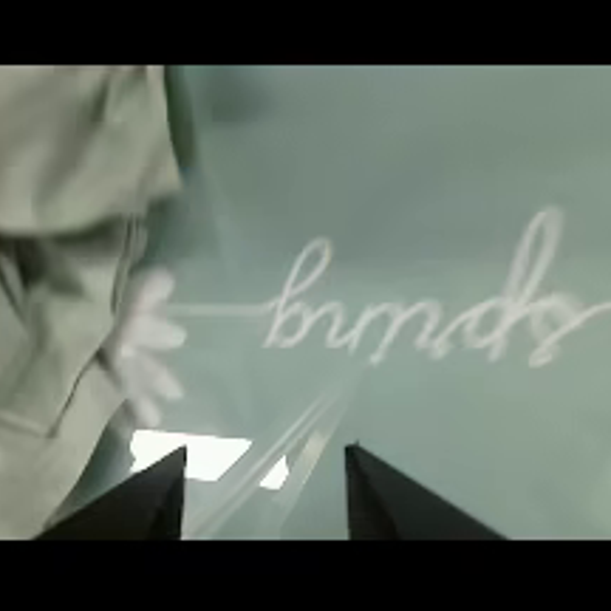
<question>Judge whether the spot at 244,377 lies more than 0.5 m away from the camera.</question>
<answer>No</answer>
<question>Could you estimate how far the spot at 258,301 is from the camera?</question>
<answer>Roughly 24 cm</answer>
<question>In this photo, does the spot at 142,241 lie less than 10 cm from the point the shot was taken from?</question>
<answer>No</answer>
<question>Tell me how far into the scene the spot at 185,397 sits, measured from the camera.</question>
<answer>Roughly 27 cm</answer>
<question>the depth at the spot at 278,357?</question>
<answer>Roughly 25 cm</answer>
